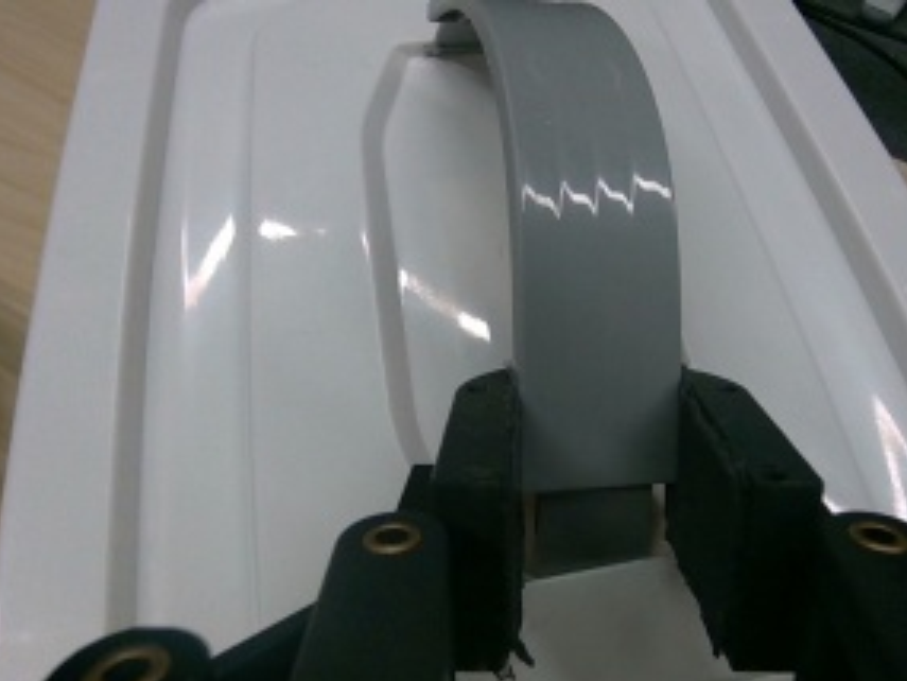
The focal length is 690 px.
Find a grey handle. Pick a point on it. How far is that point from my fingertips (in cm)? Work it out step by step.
Where the fingertips would meet: at (591, 421), depth ≈ 11.2 cm
Grey handle: at (580, 135), depth ≈ 10.8 cm
Forward = object depth − fingertip depth = 10.8 − 11.2 = -0.4 cm
Right of the fingertips ≈ -0.2 cm
Down from the fingertips ≈ -4.5 cm
Straight-line distance = √(forward² + right² + down²) = √((-0.4)² + (-0.2)² + (-4.5)²) = 4.5 cm
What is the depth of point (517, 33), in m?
0.123
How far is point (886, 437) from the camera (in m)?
0.186
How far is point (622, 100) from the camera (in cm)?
11.5
